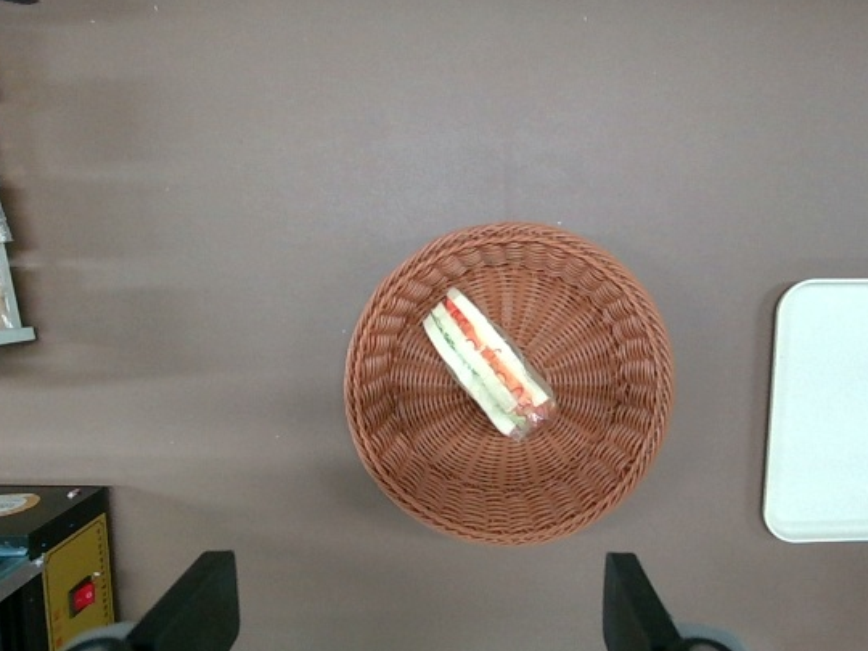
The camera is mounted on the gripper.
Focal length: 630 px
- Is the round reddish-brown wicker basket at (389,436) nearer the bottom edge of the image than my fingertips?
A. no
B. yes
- A
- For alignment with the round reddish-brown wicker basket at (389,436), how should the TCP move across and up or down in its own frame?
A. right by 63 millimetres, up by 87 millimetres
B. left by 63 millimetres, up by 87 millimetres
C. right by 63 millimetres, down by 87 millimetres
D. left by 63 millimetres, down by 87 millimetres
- D
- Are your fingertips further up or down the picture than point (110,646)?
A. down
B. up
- B
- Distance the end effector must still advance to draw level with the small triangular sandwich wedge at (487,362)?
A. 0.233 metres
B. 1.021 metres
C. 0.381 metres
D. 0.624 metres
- C
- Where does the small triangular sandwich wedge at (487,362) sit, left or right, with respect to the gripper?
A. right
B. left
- A
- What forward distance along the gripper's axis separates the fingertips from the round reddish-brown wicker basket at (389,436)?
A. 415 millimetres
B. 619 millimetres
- A
